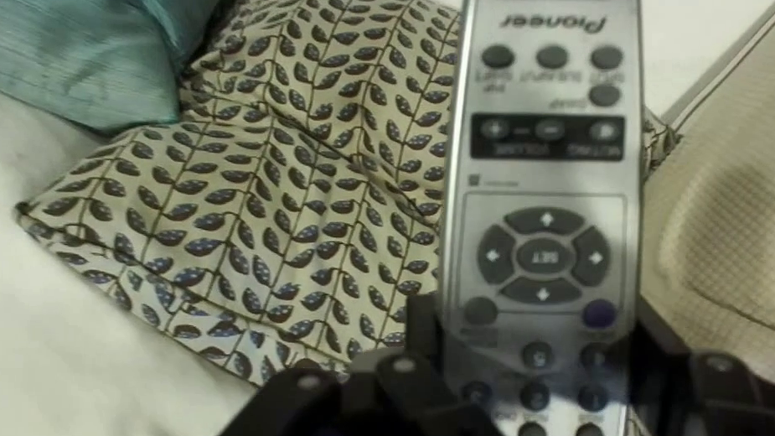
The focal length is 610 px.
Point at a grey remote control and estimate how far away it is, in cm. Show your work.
Position in the image: (549, 176)
Opposite edges: (445, 210), (639, 219)
Size in the image = √((639 - 445)² + (219 - 210)²) = 194 px
True size ≈ 4.5 cm
Depth = focal length × true size / size in the image = 610 × 4.5 / 194 = 14.1 cm
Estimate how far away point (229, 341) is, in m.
0.405
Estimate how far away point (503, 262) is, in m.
0.145
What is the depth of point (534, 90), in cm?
14.7
